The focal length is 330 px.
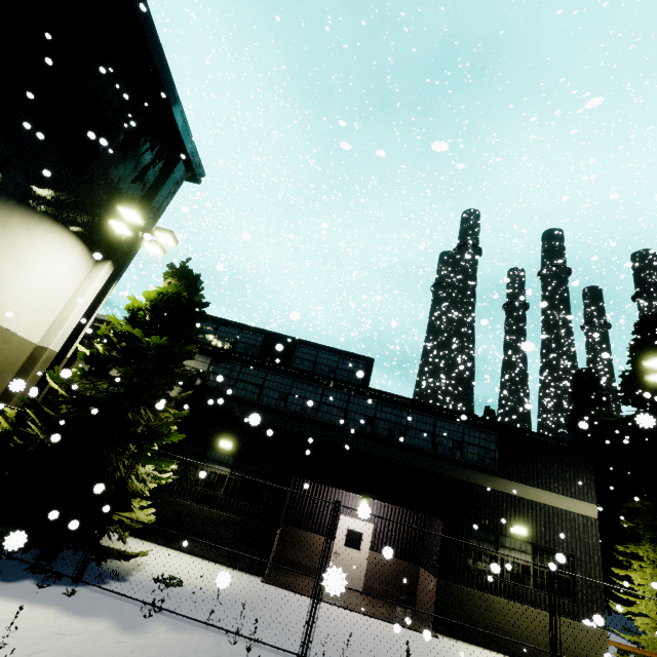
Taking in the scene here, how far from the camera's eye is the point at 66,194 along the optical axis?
35.8ft

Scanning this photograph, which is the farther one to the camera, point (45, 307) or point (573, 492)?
point (573, 492)

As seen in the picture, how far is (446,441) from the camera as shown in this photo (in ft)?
46.1

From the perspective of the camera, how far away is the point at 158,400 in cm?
994

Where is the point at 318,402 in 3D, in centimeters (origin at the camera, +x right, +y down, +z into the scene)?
(-43, 329, 1452)

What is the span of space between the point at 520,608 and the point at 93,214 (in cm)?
2096

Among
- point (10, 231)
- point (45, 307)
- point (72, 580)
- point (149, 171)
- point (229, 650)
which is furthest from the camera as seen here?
point (149, 171)

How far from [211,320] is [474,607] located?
17.5m

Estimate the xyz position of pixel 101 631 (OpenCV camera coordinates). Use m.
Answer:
(-4.15, 5.53, 5.99)

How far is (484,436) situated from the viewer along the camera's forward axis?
46.7 ft

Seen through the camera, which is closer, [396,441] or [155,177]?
[396,441]

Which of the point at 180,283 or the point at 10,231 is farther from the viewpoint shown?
the point at 180,283

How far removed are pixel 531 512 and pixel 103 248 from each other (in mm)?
19819

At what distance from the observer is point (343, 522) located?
46.8 ft

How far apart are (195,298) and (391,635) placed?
1284 centimetres

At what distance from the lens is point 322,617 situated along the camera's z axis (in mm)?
9711

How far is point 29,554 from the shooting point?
26.8 feet

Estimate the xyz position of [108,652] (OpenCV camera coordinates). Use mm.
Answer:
(-3684, 5419, 5496)

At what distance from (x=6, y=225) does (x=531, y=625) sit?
830 inches

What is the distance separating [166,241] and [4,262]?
453cm

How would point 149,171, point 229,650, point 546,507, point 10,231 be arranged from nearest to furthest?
1. point 229,650
2. point 10,231
3. point 546,507
4. point 149,171

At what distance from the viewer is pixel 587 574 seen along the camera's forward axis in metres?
12.1

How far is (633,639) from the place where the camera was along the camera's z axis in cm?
1341
